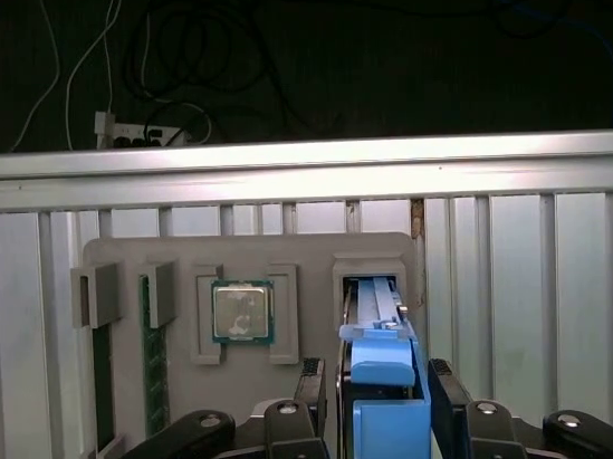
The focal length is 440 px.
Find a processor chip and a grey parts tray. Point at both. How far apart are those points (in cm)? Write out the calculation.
Processor chip: at (242, 303), depth ≈ 25.8 cm
Grey parts tray: at (204, 373), depth ≈ 27.3 cm
Offset in the image plane ≈ 5.5 cm
Depth offset = 27.3 - 25.8 = 1.5 cm
Distance = sqrt(offset in the image plane^2 + depth offset^2) = sqrt(5.5^2 + 1.5^2) = 5.7 cm
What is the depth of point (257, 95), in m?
1.109
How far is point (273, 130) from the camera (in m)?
1.109
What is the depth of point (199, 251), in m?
0.270
